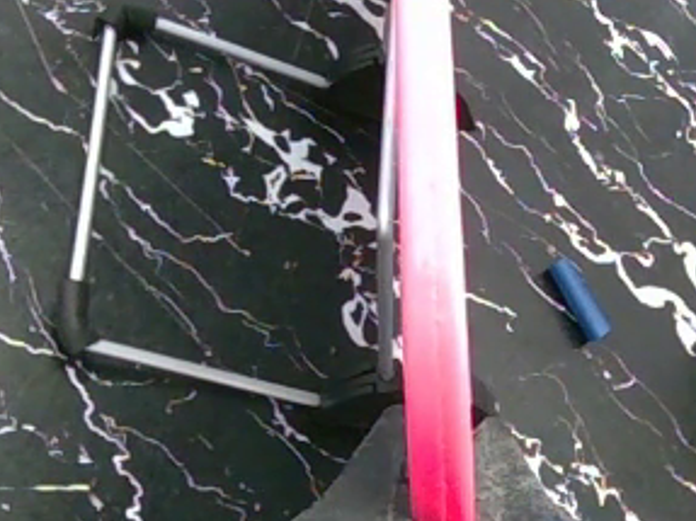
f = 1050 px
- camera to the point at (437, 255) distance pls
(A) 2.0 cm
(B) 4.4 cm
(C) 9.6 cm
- C
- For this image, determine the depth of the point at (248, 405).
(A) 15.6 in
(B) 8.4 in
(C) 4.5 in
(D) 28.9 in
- A
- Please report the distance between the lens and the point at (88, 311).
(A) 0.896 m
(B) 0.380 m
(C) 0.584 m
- B
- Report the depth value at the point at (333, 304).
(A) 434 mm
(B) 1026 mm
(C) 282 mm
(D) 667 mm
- A
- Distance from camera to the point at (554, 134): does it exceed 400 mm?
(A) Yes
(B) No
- A
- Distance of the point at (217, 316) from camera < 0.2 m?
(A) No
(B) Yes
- A
